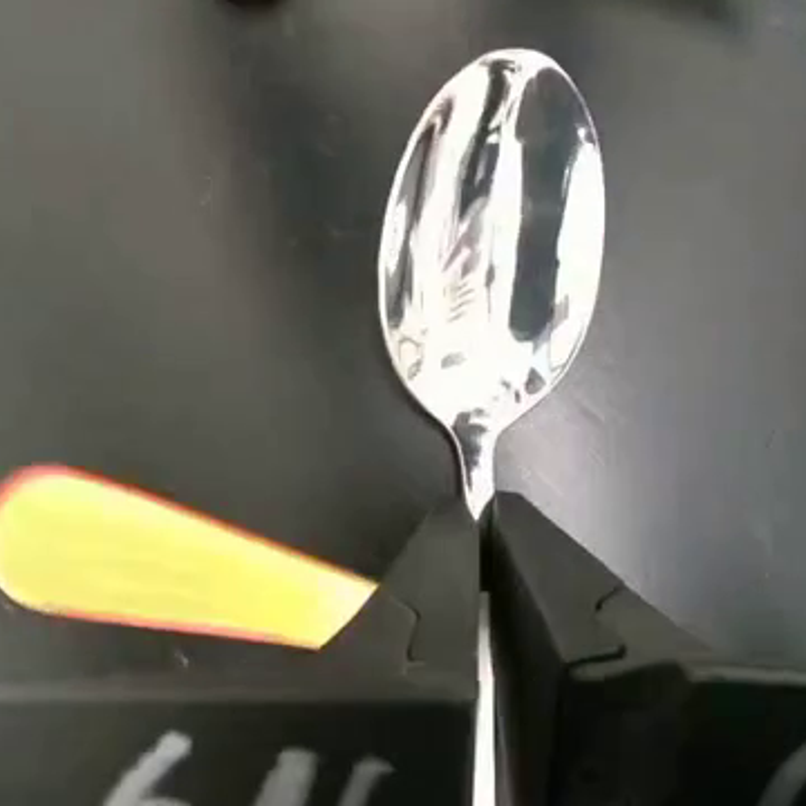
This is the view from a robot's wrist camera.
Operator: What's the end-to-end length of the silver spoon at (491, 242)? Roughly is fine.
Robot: 65 mm.
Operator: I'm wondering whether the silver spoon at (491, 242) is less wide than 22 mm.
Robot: No.
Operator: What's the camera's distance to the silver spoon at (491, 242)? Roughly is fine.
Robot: 107 mm.
